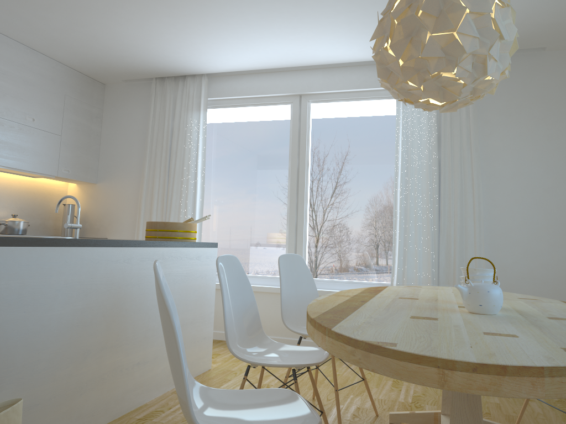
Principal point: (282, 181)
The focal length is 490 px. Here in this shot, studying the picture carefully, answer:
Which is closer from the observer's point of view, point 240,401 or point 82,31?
point 240,401

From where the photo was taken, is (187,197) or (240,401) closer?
(240,401)

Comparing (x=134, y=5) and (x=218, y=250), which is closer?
(x=134, y=5)

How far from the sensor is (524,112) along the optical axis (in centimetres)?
424

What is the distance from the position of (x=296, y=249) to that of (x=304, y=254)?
0.11 metres

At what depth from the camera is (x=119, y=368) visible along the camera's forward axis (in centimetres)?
265

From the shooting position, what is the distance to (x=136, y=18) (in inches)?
154

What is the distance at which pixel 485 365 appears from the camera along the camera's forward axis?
40.8 inches

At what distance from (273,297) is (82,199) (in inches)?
98.1

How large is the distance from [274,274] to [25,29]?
3.14 meters

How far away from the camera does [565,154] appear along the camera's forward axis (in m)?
4.10

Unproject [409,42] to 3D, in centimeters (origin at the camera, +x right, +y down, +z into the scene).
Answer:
(53, -58, 206)

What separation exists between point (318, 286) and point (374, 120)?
1.68m

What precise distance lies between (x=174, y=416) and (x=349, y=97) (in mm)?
3233

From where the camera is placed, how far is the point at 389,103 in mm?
4702

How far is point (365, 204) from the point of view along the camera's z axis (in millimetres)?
4645

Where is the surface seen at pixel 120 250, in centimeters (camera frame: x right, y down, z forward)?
(-88, 38, 266)

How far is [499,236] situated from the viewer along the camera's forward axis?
13.7 feet

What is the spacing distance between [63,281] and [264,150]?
300cm

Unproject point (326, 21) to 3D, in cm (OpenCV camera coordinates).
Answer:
(34, -125, 383)

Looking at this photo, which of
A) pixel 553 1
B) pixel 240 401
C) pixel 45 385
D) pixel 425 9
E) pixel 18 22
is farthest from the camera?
pixel 18 22

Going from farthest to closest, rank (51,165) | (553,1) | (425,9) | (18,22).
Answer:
(51,165)
(18,22)
(553,1)
(425,9)

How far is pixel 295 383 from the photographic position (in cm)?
204
